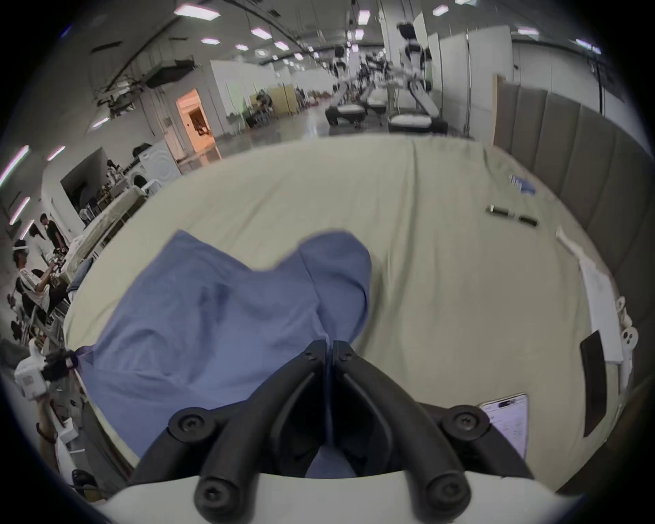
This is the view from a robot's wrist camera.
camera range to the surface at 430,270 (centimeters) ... 22.8
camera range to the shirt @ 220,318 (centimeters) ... 19.4
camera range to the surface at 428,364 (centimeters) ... 15.8
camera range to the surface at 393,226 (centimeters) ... 29.1
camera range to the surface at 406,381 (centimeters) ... 15.3
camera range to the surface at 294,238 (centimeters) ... 30.4
